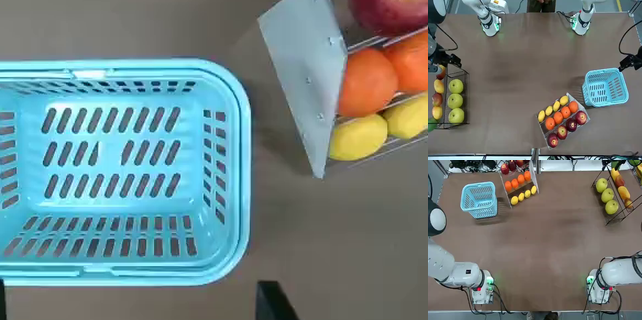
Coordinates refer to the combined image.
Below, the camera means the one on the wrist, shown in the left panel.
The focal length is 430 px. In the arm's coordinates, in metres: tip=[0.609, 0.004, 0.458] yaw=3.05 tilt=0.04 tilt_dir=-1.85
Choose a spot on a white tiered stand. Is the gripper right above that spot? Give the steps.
White tiered stand: pixel (308, 61)
Going straight down, the gripper lands at: (153, 155)
Offset right in the picture ≈ 0.170 m
Offset up in the picture ≈ 0.117 m
Picture right, in the arm's axes = (cos(yaw), sin(yaw)) = (cos(3.05), sin(3.05)) = (-0.996, 0.091)
Picture up, in the arm's axes = (-sin(yaw), cos(yaw)) = (-0.091, -0.996)
Move = offset right × picture right + offset up × picture up = 0.170 × (-0.996, 0.091) + 0.117 × (-0.091, -0.996) = (-0.180, -0.101) m
Target = tip + move = (0.609, 0.004) + (-0.180, -0.101) = (0.429, -0.097) m
Length of the move = √((-0.180)² + (-0.101)²) = 0.206 m
Lined up (within 0.02 m)? 0.206 ≥ 0.02, so no
